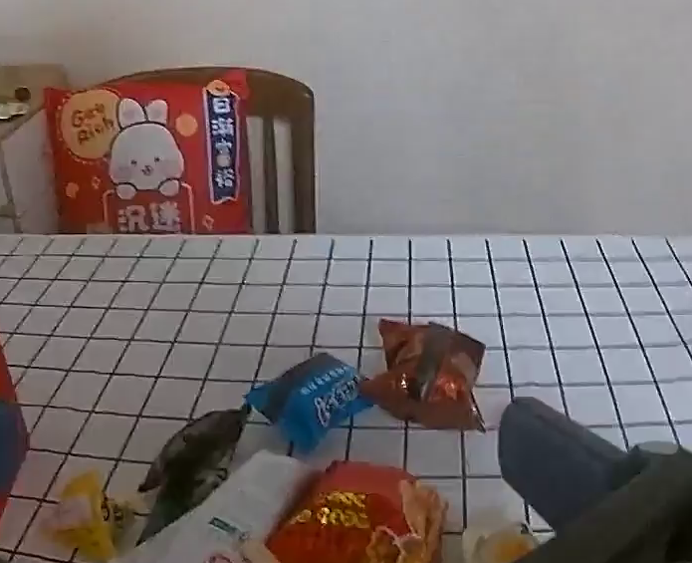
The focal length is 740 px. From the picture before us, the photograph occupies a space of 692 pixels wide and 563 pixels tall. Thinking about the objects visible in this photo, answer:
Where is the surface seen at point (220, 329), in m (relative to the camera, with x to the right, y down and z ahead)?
(-0.103, 0.040, 0.605)

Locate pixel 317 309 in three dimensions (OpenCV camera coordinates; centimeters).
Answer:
(-2.4, 2.4, 62.5)

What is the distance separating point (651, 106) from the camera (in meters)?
1.28

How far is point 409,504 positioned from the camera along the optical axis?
366mm

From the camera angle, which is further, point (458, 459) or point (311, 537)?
point (458, 459)

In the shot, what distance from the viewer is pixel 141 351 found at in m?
0.58

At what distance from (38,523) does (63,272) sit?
0.33 metres

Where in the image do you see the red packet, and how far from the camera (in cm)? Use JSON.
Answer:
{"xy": [358, 524], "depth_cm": 34.8}

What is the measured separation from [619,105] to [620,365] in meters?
0.89

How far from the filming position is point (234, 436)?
45.2 cm

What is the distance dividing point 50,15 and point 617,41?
103.8 centimetres

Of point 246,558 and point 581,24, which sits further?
point 581,24

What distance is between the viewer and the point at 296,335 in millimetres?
595

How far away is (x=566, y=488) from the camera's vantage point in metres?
0.11

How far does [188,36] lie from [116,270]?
0.70m

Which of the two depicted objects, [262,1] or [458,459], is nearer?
[458,459]

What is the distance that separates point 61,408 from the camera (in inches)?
20.25

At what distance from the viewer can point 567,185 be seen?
1.36m
